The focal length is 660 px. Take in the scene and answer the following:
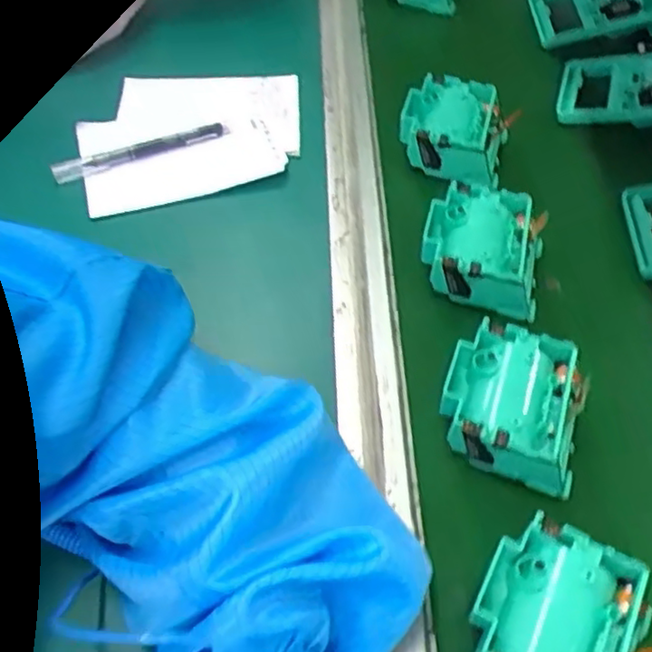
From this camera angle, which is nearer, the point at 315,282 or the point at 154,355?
the point at 154,355

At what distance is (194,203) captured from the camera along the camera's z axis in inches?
19.62

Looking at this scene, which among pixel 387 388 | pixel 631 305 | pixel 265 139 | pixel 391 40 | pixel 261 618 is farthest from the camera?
pixel 391 40

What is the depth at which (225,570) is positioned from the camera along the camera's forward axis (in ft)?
0.852

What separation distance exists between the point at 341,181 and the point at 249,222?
0.079 meters

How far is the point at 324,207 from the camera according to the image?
1.663ft

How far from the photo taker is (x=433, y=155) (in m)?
0.499

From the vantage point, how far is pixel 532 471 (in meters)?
0.349

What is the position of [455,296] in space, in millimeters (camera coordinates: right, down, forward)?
(84, -19, 430)

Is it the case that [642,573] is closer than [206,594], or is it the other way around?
[206,594]

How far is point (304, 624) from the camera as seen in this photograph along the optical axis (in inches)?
10.38

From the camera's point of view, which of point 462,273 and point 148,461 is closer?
point 148,461

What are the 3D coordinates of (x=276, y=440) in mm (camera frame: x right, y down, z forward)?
(-23, 53, 309)

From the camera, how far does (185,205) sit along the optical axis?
1.636 feet

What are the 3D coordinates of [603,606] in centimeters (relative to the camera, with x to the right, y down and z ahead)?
(12.2, 12.4, 29.3)

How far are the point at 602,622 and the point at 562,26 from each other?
1.730ft

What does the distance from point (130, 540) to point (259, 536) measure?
0.209 feet

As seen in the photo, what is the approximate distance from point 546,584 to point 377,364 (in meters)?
0.155

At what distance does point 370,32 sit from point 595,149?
0.314m

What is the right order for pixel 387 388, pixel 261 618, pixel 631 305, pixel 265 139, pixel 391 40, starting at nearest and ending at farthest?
pixel 261 618, pixel 387 388, pixel 631 305, pixel 265 139, pixel 391 40

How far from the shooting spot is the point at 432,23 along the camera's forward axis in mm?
703

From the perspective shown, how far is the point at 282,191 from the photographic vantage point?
509 mm

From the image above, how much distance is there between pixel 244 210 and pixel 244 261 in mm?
42
